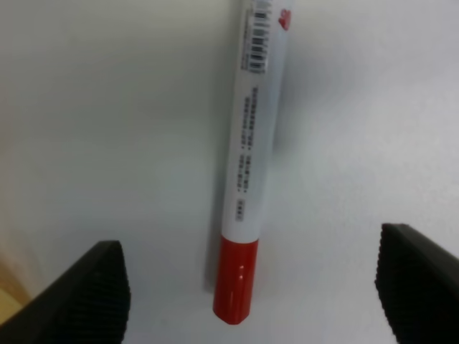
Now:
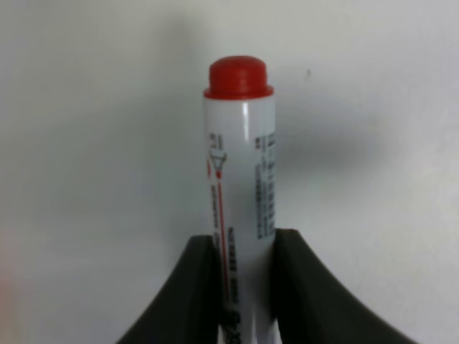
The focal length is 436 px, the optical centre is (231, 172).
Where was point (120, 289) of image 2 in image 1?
[122, 134]
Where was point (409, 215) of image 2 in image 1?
[411, 66]
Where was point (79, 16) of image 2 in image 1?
out of view
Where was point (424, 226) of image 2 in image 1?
[423, 79]
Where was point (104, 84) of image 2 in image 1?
out of view
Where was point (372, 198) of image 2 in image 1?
[379, 47]
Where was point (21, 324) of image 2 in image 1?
[17, 168]
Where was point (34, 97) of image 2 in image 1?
out of view
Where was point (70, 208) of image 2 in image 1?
[73, 43]
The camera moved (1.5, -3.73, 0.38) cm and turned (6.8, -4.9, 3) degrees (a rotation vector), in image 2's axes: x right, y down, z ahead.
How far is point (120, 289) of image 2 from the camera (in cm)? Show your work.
In image 1: (122, 134)
Lens distortion: small
Without the rotation = (122, 134) rotated by (-6.8, 4.9, -3) degrees = (161, 191)
Shift in y = 191 - 289 = -98 px
Pixels from centre = 191 - 172 = 19 px
Depth = (focal length · move down - pixels from centre · move ahead) / shift = (436 · (-3.73) - 19 · 0.38) / (-98) = (-1626.28 - 7.22) / (-98) = -1633.5 / (-98) = 16.7 cm
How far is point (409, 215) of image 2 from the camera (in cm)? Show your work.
In image 1: (411, 66)
Lens distortion: small
Without the rotation = (411, 66) rotated by (-6.8, 4.9, -3) degrees = (447, 106)
Shift in y = 106 - 215 = -109 px
Pixels from centre = 106 - 172 = -66 px
Depth = (focal length · move down - pixels from centre · move ahead) / shift = (436 · (-3.73) - (-66) · 0.38) / (-109) = (-1626.28 - (-25.08)) / (-109) = -1601.2 / (-109) = 14.7 cm
